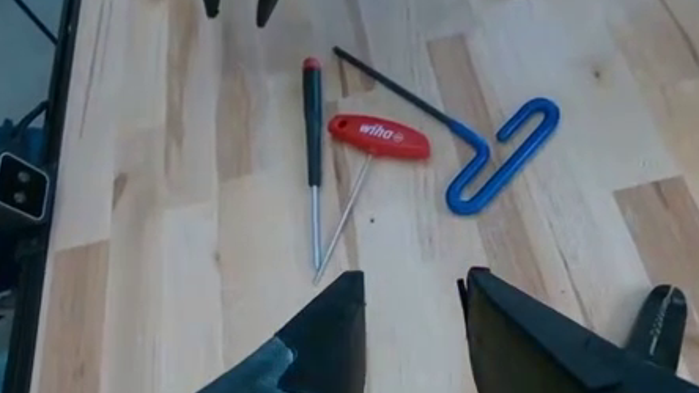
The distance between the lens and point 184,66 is 449 millimeters.
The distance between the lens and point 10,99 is 1731 millimeters.
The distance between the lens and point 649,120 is 331 millimeters.
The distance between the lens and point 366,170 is 359 millimeters.
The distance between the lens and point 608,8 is 376 millimeters.
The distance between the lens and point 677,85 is 336 millimeters.
